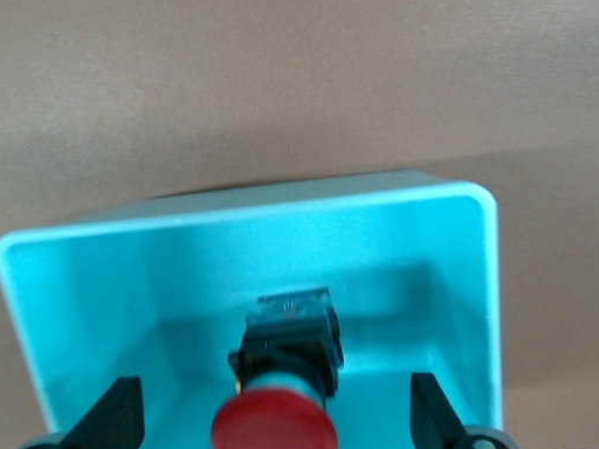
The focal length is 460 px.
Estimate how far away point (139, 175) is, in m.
0.20
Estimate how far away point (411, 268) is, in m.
0.20
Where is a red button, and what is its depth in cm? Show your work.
Position in the image: (274, 440)
Endpoints: (212, 439), (336, 439)
Size in the image = 336 - 212 = 124 px
Actual size ≈ 3.6 cm
Distance = focal length × actual size / size in the image = 460 × 3.6 / 124 = 13.4 cm
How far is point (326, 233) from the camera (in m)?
0.20
